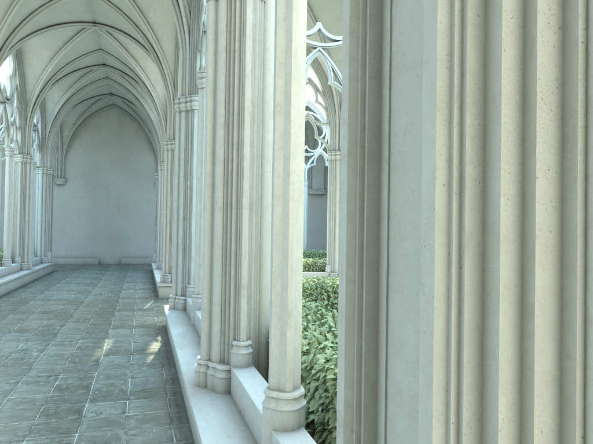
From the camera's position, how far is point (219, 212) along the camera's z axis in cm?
451

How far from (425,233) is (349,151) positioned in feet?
1.40

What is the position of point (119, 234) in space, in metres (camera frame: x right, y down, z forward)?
(-8.66, 0.61, 25.05)

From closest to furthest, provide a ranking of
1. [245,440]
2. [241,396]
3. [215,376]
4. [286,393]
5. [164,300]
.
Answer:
[286,393]
[245,440]
[241,396]
[215,376]
[164,300]

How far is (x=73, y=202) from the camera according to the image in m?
24.5

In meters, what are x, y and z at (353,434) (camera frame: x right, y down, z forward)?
(0.14, 0.53, 1.28)

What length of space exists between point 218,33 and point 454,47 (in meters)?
4.06

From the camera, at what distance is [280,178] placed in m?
3.06

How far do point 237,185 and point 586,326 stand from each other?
3783 millimetres

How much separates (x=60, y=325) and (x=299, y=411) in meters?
7.49

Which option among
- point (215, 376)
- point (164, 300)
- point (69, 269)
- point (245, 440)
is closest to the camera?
point (245, 440)

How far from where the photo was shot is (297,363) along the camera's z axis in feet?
10.1

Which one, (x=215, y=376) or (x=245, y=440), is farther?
(x=215, y=376)

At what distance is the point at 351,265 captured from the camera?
129cm

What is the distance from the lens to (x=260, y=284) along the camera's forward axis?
15.2 ft

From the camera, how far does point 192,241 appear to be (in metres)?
8.78

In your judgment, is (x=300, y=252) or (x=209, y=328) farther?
(x=209, y=328)

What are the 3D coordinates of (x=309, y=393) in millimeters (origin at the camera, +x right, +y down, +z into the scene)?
(92, 1207, 3611)

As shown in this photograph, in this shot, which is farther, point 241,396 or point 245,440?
point 241,396

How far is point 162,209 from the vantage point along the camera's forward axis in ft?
58.3

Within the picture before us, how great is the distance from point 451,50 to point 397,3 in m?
0.39

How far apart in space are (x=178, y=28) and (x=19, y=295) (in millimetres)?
8314

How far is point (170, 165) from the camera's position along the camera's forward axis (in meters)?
13.4
